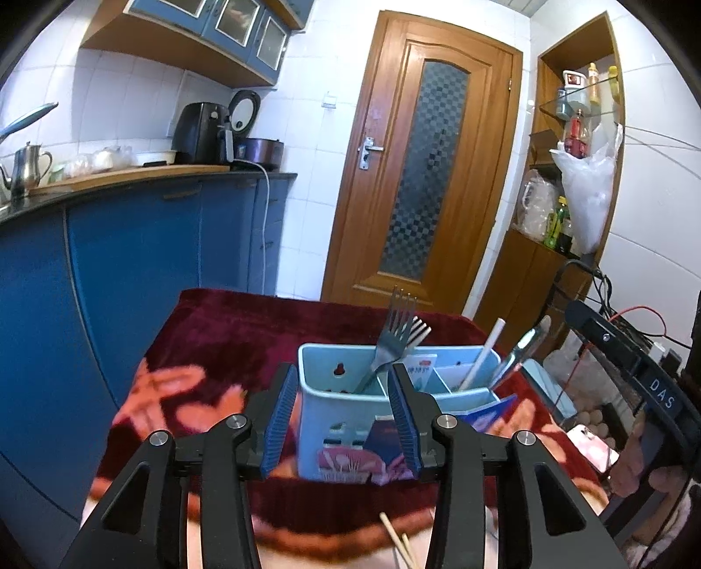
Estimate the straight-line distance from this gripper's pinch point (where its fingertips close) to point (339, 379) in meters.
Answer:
0.106

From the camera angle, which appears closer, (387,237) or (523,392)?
(523,392)

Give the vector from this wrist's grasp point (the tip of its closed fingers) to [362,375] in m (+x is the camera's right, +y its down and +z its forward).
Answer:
(0.016, 0.032, 0.101)

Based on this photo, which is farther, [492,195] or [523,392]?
[492,195]

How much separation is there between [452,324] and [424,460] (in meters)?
0.496

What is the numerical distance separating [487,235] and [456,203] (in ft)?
0.837

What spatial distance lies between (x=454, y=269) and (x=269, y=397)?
4.979 ft

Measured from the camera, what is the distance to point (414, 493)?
19.9cm

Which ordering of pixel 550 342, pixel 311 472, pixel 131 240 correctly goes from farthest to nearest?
pixel 550 342 > pixel 131 240 > pixel 311 472

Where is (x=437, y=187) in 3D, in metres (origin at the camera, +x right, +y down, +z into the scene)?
(0.490, -0.591, 1.285)

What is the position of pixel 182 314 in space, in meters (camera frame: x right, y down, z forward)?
(-0.252, 0.024, 0.366)

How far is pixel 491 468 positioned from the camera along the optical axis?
0.202 feet

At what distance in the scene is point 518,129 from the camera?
103.9cm

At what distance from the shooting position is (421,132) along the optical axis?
1.167 m

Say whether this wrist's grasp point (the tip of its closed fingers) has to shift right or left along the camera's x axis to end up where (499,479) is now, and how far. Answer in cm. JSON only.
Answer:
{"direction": "right", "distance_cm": 4.9}

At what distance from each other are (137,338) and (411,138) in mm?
1444

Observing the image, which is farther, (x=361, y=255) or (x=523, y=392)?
(x=361, y=255)

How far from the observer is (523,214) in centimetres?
104.3

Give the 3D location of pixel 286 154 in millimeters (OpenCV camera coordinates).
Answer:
(-324, -813, 1338)

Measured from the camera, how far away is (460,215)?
132.0 cm

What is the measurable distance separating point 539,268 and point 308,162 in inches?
49.24

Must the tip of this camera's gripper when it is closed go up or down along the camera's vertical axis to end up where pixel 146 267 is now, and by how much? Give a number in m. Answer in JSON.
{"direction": "up", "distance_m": 0.118}

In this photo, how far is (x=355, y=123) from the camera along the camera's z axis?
3.921 feet

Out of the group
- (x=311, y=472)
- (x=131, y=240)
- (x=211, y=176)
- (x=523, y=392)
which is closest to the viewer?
(x=311, y=472)

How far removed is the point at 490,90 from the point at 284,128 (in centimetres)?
118.3

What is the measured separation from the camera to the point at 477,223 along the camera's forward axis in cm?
131.9

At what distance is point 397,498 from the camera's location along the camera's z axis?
0.192 meters
